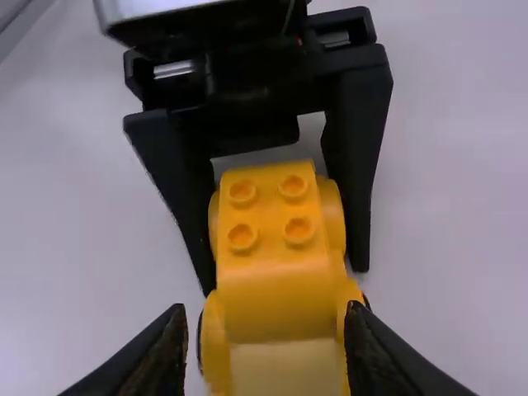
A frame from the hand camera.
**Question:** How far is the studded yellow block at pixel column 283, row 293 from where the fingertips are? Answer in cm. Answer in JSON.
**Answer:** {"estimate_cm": 0.9}

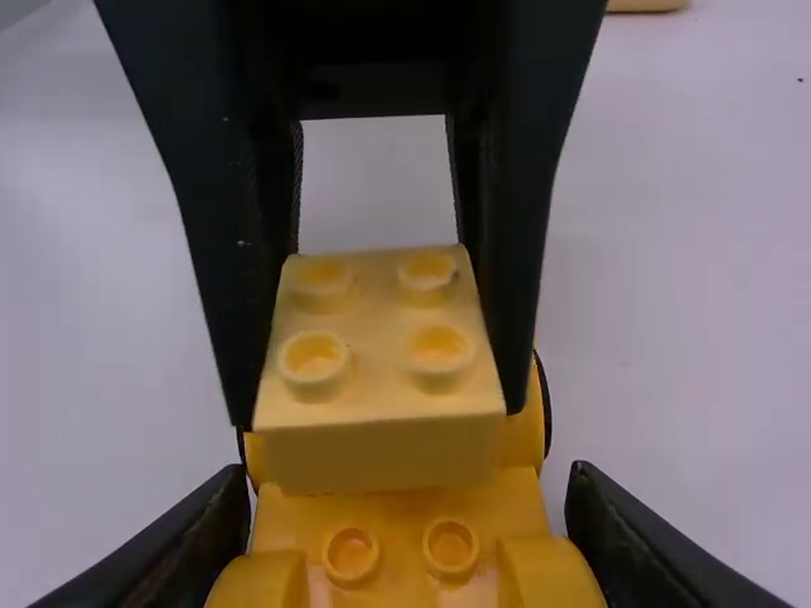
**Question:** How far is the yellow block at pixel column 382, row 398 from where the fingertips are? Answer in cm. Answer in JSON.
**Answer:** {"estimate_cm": 3.4}

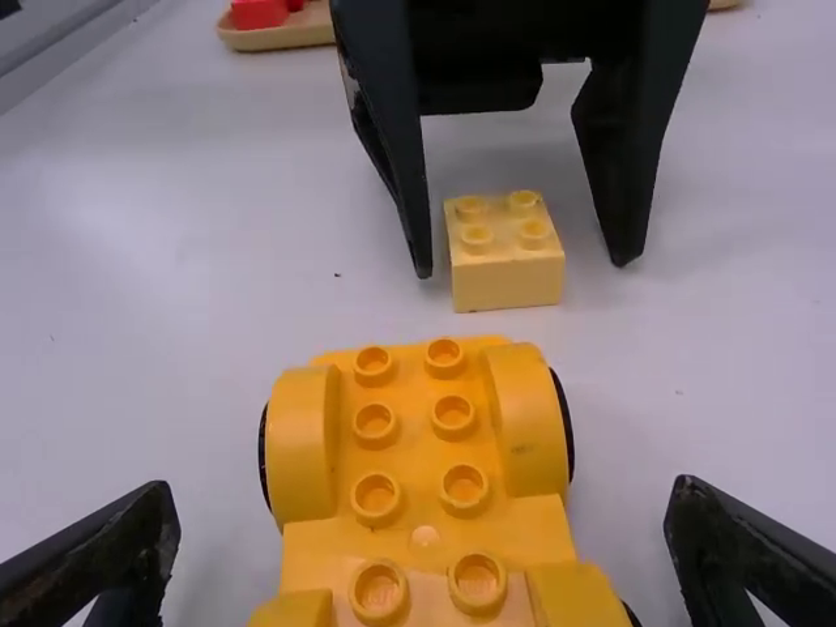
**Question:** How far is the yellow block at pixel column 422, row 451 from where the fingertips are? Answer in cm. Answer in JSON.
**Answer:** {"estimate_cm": 1.2}

